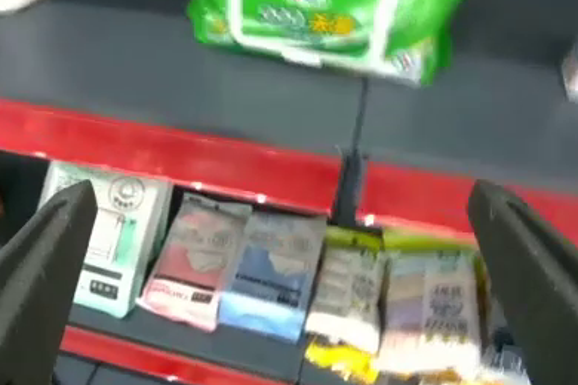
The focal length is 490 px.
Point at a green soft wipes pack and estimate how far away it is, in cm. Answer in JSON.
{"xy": [347, 8], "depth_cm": 33.0}
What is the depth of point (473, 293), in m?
0.630
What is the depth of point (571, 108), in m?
0.348
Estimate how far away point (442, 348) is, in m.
0.586
